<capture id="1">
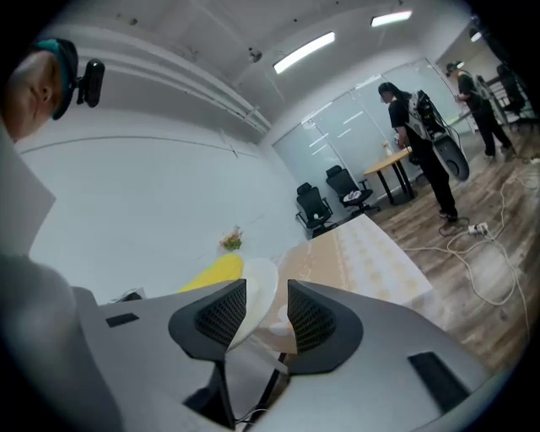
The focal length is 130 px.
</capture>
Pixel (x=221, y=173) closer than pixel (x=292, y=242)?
Yes
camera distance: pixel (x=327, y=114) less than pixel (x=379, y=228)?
No
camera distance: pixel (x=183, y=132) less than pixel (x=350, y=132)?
Yes
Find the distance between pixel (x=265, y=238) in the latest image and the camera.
1.39 m
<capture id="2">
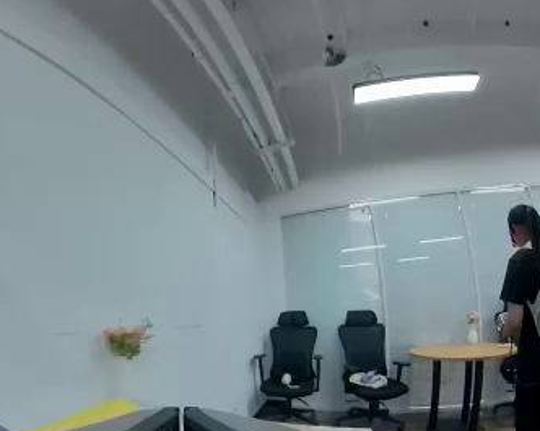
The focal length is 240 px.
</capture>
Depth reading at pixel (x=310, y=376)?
2.14 m
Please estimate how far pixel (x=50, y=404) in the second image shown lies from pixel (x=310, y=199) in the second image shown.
3.16 m
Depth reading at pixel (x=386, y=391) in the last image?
1.78 m
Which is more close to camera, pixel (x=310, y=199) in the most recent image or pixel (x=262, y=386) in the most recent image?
Pixel (x=262, y=386) in the most recent image
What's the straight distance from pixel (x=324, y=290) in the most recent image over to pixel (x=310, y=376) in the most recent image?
1.00 m
